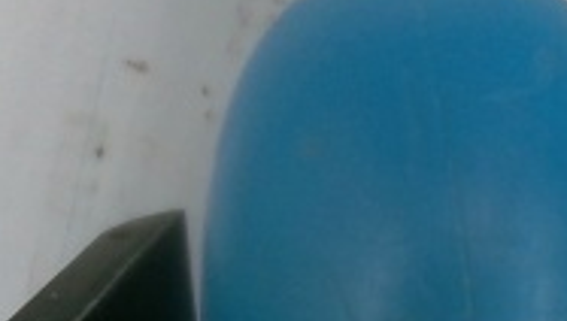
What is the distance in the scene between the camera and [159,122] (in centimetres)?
22.7

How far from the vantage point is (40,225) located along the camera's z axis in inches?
9.32

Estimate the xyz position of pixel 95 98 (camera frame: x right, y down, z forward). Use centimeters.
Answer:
(-6.1, -2.0, 22.9)

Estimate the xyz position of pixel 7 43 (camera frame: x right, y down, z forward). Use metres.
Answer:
(-0.088, -0.037, 0.231)

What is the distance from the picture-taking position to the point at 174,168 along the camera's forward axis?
0.749 feet

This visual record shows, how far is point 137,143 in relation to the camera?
0.229 m

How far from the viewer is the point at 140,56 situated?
22.5 centimetres

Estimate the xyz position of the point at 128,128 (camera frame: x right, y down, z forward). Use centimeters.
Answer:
(-5.0, -1.0, 22.9)

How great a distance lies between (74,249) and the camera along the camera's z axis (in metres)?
0.236

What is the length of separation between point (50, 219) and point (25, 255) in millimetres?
16

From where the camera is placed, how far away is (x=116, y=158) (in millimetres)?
230

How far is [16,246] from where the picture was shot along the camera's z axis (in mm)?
239

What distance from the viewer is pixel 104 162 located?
231 millimetres
